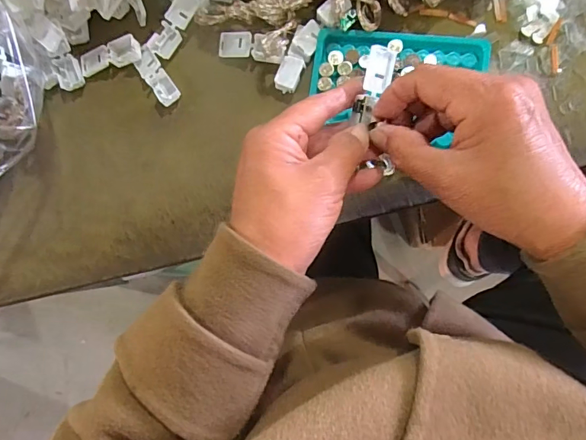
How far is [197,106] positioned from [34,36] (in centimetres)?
14.0

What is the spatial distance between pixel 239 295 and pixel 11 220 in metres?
0.254

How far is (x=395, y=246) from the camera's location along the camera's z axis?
998mm

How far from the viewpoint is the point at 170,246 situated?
13.66 inches

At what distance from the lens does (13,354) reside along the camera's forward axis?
1064 millimetres

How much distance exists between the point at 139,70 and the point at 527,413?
0.351 m

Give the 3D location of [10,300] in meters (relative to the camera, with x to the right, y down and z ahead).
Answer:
(-0.236, 0.067, 0.353)

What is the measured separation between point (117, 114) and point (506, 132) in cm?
29.2

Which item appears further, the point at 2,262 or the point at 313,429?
the point at 2,262

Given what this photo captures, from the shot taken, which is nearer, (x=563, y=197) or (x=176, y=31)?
(x=563, y=197)

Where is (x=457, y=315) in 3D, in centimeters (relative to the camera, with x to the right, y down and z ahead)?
(14.0, 8.1, 37.2)

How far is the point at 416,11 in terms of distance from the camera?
0.341m

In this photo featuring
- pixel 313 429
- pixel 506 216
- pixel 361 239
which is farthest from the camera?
pixel 361 239

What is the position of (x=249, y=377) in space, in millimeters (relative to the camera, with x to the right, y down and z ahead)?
(-24, 87, 238)

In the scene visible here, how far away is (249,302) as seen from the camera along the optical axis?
22.2 centimetres

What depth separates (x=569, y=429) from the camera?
20.6 cm

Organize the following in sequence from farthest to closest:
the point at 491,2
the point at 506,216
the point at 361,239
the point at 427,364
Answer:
the point at 361,239, the point at 491,2, the point at 506,216, the point at 427,364

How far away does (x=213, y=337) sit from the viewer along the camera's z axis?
0.219 metres

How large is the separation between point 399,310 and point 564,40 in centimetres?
24.7

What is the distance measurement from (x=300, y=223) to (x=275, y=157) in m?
0.040

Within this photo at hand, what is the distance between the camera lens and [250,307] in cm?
22.3

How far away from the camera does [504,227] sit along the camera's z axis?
0.232 meters

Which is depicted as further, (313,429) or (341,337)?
(341,337)
